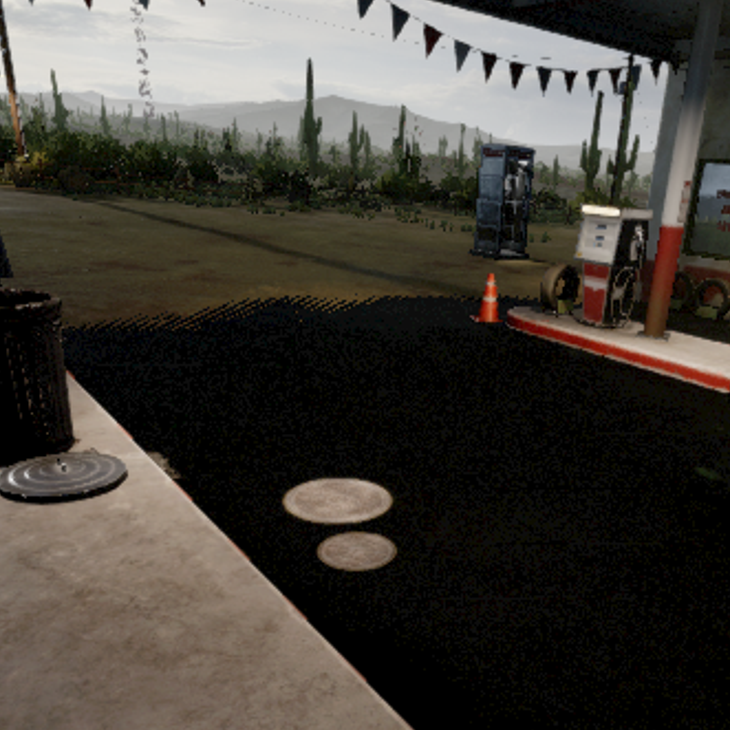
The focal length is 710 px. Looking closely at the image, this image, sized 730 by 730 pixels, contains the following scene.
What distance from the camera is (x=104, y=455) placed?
4.50 m

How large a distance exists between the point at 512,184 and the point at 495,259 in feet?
7.37

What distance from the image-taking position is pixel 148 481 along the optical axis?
4246 millimetres

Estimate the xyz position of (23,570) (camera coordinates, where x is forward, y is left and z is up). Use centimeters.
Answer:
(330, 149, -94)

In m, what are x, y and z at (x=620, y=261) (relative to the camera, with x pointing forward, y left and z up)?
(8.99, -3.31, 1.29)

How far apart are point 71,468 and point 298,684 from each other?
229 cm

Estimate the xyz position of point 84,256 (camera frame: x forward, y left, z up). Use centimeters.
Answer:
(1420, 488, 176)

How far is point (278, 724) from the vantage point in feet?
7.50

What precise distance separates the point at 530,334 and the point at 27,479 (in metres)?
7.12

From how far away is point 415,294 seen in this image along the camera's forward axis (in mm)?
12698

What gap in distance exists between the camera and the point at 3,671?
2606 millimetres

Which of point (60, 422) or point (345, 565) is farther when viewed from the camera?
point (60, 422)

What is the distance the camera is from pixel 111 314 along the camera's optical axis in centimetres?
979

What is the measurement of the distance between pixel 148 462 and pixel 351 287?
28.7 feet

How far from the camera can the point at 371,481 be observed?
477 cm

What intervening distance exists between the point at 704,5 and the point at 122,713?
8918mm

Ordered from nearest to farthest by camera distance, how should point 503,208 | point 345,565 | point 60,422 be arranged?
1. point 345,565
2. point 60,422
3. point 503,208

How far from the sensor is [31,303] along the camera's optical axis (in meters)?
4.34

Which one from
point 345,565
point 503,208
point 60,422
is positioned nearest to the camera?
point 345,565

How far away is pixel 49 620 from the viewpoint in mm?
2908

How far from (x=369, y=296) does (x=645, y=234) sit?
15.6 feet
